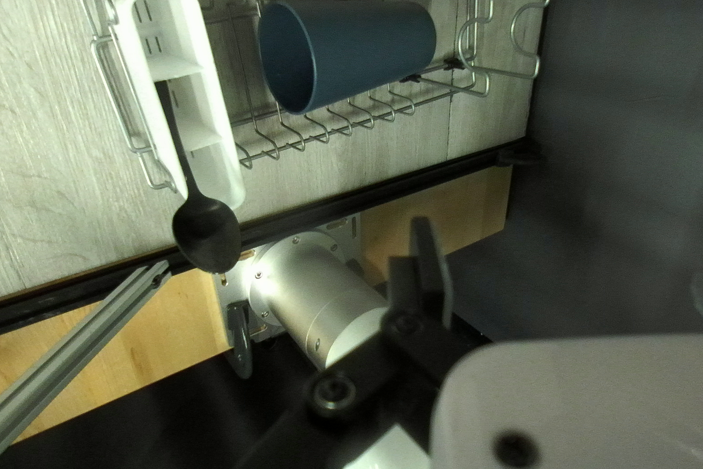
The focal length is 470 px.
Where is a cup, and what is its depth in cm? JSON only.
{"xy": [349, 49], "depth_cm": 37.6}
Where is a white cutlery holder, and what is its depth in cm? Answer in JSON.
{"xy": [179, 97], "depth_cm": 35.4}
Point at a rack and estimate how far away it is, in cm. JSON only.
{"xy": [356, 111], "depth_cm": 51.4}
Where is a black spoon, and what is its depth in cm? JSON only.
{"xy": [205, 232], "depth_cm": 29.8}
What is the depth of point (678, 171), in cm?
58.4
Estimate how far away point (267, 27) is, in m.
0.402
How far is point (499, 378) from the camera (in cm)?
7.8
